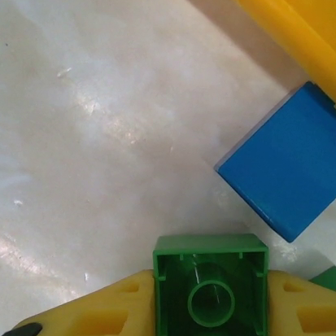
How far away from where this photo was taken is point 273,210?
0.09m

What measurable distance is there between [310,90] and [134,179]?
62 mm

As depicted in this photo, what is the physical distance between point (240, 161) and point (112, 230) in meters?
0.05

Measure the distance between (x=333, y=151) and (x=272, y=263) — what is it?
44 mm

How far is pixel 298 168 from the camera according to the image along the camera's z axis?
0.09 m

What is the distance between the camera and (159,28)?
0.349 feet

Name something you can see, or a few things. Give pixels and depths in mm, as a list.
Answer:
- blue brick (296, 161): 91 mm
- orange bin (327, 19): 69 mm
- table (67, 133): 109 mm
- green brick (209, 267): 90 mm

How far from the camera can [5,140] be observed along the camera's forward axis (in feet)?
0.36

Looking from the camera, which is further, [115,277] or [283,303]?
[115,277]

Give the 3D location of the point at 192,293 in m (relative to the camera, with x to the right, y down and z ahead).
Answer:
(0.006, 0.033, 0.084)

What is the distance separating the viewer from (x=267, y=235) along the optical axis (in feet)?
0.35

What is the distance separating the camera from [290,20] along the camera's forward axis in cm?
7.2

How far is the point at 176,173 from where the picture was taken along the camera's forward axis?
0.354 ft

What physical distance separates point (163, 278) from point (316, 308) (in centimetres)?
3.9

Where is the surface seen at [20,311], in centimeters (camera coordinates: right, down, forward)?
(-4.8, 4.7, 11.1)

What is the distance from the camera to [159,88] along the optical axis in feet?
0.35

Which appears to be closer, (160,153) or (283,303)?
(283,303)

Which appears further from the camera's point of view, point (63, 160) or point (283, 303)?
point (63, 160)
